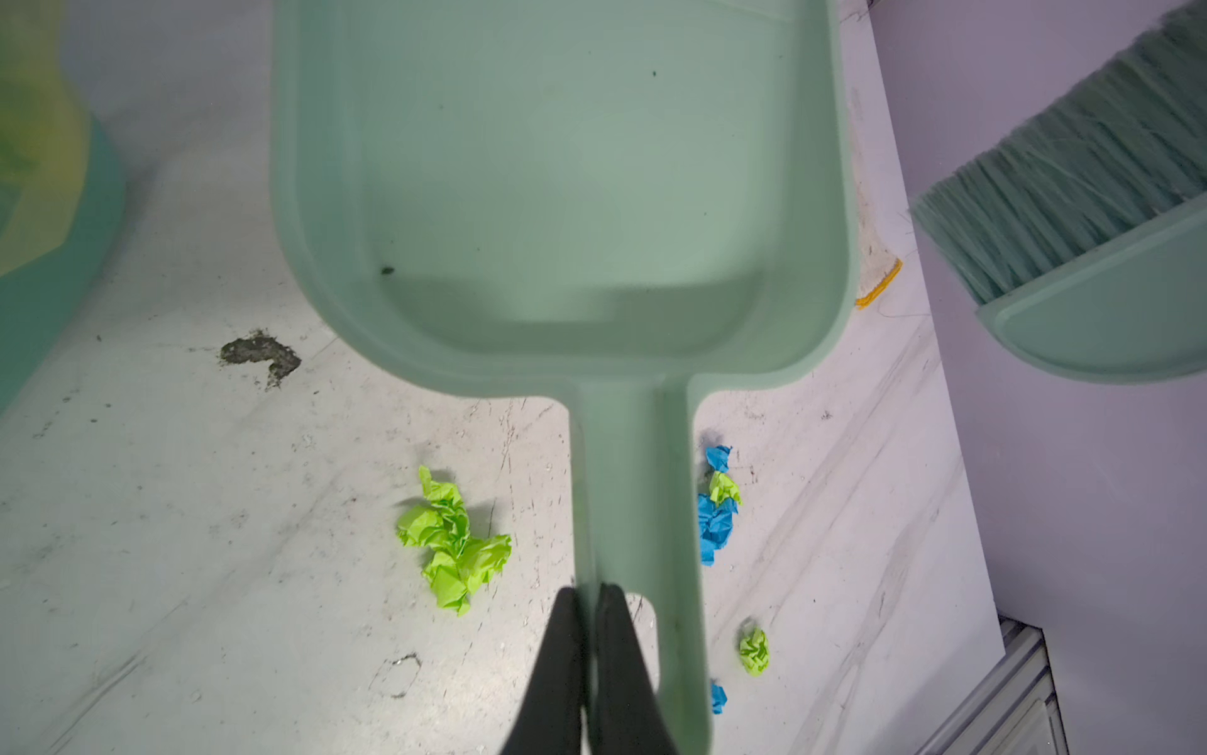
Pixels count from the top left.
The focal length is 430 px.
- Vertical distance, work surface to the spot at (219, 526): 0.0 inches.
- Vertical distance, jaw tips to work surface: 6.6 inches.
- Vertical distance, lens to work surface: 10.2 inches.
